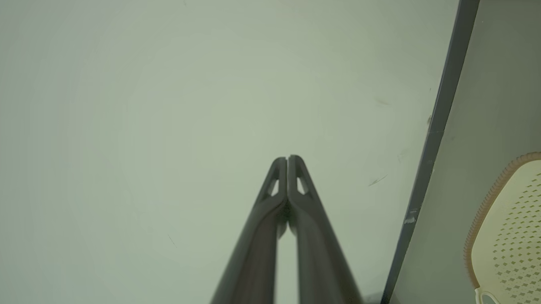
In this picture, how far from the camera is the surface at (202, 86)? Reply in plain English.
The surface at (202, 86) lies at roughly 525 millimetres from the camera.
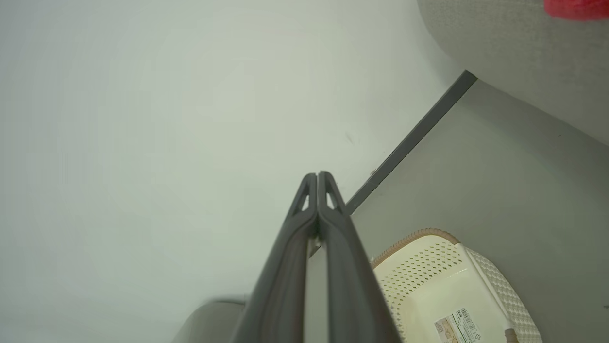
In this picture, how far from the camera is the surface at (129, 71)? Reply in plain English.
The surface at (129, 71) lies at roughly 474 millimetres from the camera.
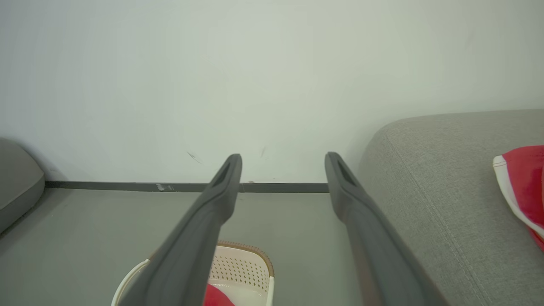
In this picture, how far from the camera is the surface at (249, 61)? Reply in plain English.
The surface at (249, 61) lies at roughly 515 millimetres from the camera.
